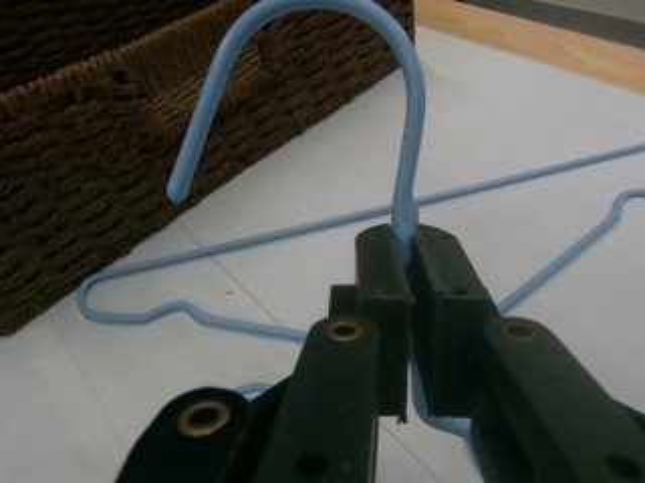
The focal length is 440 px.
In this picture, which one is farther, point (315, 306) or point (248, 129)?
point (248, 129)

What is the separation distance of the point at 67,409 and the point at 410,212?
0.218m

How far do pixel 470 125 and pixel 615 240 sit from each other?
0.427 feet

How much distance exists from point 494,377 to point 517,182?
23.6 centimetres

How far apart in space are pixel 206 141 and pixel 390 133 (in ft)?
0.425

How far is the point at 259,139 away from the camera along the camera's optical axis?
32.0 centimetres

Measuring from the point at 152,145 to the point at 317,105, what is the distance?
0.415 feet

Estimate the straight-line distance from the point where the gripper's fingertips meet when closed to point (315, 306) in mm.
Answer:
137

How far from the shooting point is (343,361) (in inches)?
2.47

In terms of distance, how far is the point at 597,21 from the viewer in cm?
138.1

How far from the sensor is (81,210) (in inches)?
10.44

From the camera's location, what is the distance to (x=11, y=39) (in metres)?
0.403

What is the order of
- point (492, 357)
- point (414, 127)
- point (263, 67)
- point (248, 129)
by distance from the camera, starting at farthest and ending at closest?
point (248, 129) → point (263, 67) → point (414, 127) → point (492, 357)

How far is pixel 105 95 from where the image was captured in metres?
0.233

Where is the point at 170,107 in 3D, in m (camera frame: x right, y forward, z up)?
(-0.090, 0.269, 0.080)

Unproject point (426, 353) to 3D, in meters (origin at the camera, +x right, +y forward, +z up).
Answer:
(0.019, 0.081, -0.021)

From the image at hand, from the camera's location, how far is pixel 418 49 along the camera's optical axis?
1.275ft

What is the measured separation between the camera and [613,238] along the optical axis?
23.1 cm

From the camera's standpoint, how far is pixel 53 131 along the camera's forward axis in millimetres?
229

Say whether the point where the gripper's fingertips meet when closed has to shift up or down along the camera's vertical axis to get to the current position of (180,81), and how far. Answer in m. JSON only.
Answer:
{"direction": "up", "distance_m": 0.097}

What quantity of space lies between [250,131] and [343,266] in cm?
12.4

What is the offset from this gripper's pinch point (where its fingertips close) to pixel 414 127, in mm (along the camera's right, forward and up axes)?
(5, 2, 36)

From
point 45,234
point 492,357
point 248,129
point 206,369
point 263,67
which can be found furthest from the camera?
point 248,129

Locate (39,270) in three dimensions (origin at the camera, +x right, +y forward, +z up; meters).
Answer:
(-0.161, 0.264, -0.017)

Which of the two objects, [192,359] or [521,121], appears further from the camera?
[521,121]

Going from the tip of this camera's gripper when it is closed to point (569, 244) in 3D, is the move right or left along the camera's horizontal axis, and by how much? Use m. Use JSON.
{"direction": "right", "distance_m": 0.120}

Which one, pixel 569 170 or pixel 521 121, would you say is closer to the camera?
pixel 569 170
